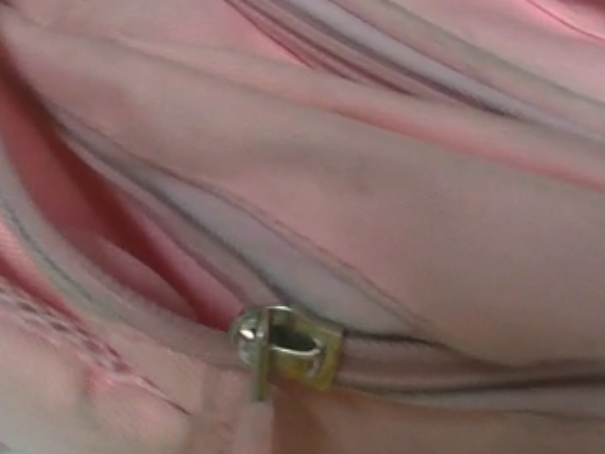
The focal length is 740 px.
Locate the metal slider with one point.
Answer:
(284, 346)

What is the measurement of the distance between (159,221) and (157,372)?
3.0 cm

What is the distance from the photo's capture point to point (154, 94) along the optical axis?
0.114m

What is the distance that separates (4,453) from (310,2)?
101mm

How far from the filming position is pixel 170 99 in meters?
0.114

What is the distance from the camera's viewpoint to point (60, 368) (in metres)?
0.100

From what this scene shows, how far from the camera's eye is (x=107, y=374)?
0.101 metres

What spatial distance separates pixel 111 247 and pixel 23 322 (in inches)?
0.75

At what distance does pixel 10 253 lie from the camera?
108 millimetres

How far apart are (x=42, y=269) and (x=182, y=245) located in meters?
0.024

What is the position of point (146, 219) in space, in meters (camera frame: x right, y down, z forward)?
(-0.026, -0.001, 0.123)

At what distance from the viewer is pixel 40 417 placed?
101mm

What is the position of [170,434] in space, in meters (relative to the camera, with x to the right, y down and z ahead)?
(-0.018, 0.029, 0.101)

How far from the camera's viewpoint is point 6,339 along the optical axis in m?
0.101

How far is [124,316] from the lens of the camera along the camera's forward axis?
10.2 cm
